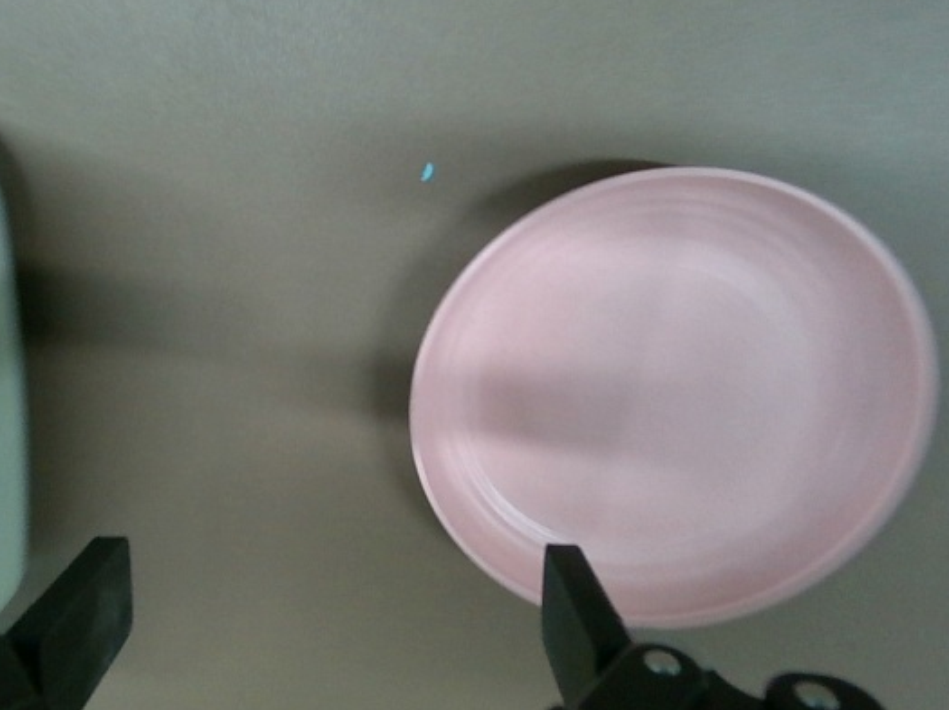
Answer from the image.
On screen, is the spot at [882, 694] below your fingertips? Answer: yes
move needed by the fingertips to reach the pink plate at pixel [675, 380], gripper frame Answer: 0.13 m right, 0.02 m up and 0.13 m forward
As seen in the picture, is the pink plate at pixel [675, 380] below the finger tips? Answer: no
